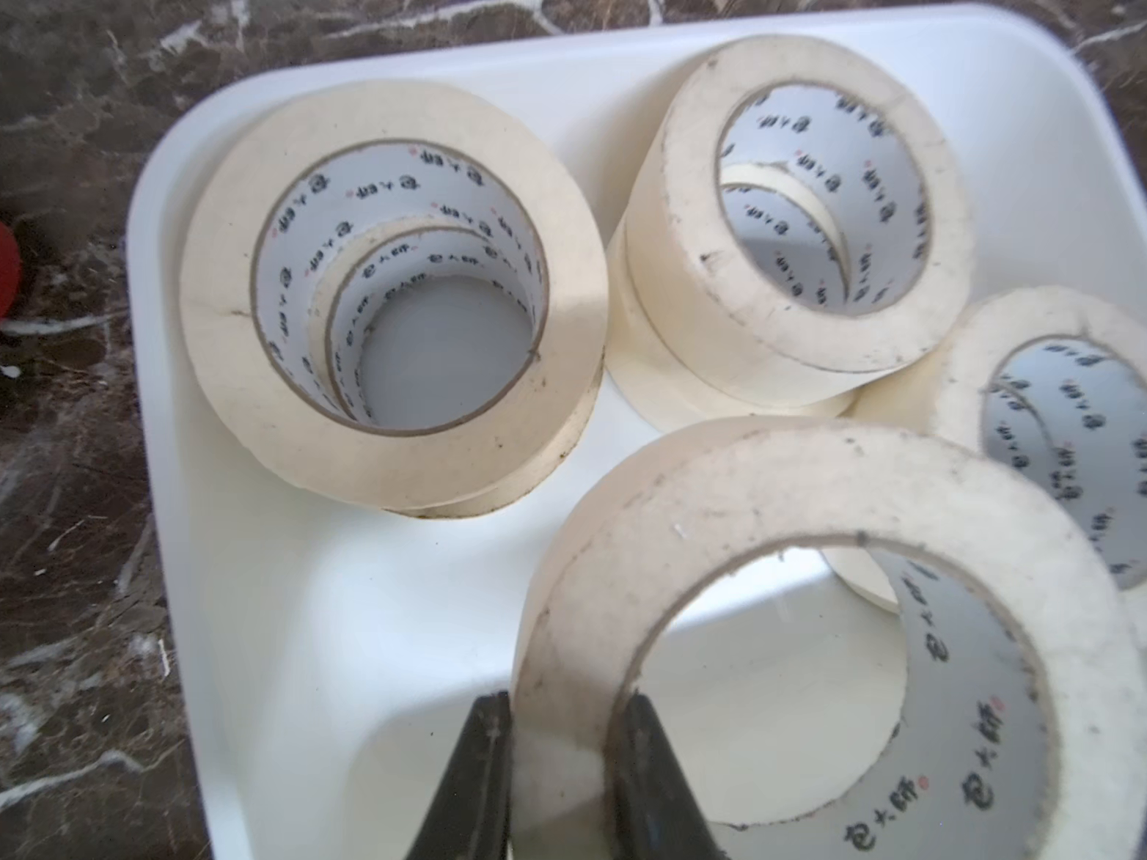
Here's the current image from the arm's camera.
To switch this shot from landscape to portrait, suppose you rotate it a quarter turn to the left, counterclockwise. Would the freed roll at (797, 215) then sit above or below the tape roll at (386, 188)? Above
Moving leftward in the image from the freed roll at (797, 215), is the gripper heading away from or toward the tape roll at (386, 188)? Toward
